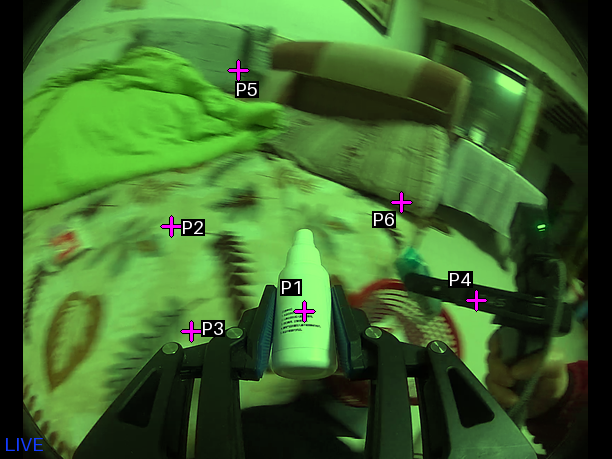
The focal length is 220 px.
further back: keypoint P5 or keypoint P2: Keypoint P5.
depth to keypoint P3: 20 centimetres.
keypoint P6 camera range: 54 centimetres.
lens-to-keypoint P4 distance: 11 centimetres.
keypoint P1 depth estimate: 9 centimetres.
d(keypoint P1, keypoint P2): 34 centimetres.
